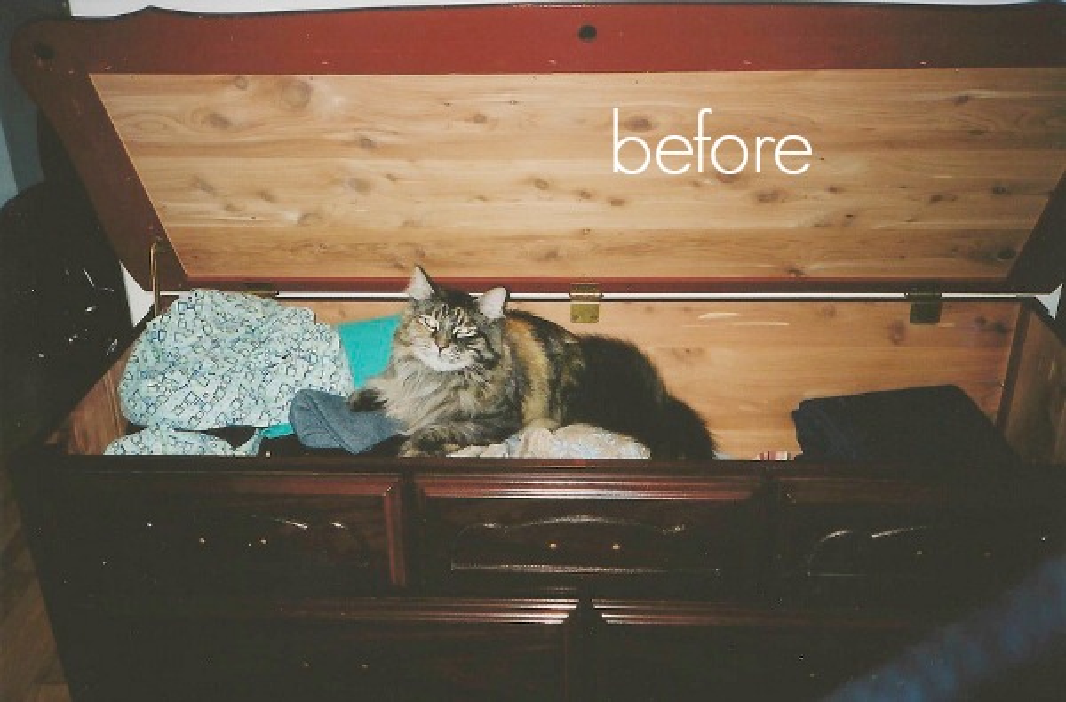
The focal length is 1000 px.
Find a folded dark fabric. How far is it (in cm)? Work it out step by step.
Position in the image: (901, 429)
Endpoints: (795, 422), (1004, 439)
Size in pixels = √((1004 - 795)² + (439 - 422)²) = 210 px
Real size ≈ 27.2 cm
Depth = focal length × real size / size in pixels = 1000 × 27.2 / 210 = 129.5 cm
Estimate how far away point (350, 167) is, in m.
1.203
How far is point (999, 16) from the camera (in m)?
1.013
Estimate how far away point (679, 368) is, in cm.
146.1
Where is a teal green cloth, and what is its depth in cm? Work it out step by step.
Position in the image: (359, 354)
Endpoints: (267, 438), (398, 315)
Size in pixels = √((398 - 267)² + (438 - 315)²) = 180 px
Real size ≈ 24.8 cm
Depth = focal length × real size / size in pixels = 1000 × 24.8 / 180 = 137.8 cm
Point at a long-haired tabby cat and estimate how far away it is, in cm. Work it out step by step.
Position in the image: (516, 377)
Endpoints: (391, 356), (700, 420)
Size in pixels = √((700 - 391)² + (420 - 356)²) = 316 px
Real size ≈ 40.8 cm
Depth = focal length × real size / size in pixels = 1000 × 40.8 / 316 = 129.1 cm
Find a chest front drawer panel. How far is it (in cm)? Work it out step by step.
Position in the image: (219, 534)
Endpoints: (38, 530), (400, 537)
Size in pixels = √((400 - 38)² + (537 - 530)²) = 362 px
Real size ≈ 39.8 cm
Depth = focal length × real size / size in pixels = 1000 × 39.8 / 362 = 109.9 cm
